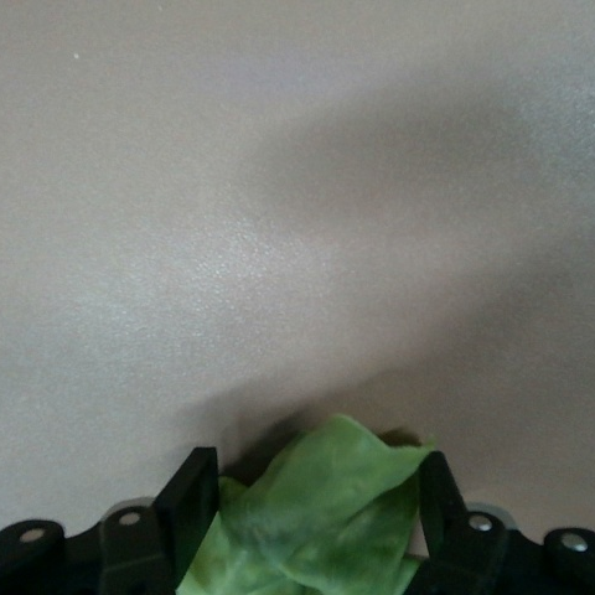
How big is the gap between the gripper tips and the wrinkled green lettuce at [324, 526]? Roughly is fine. 3 centimeters
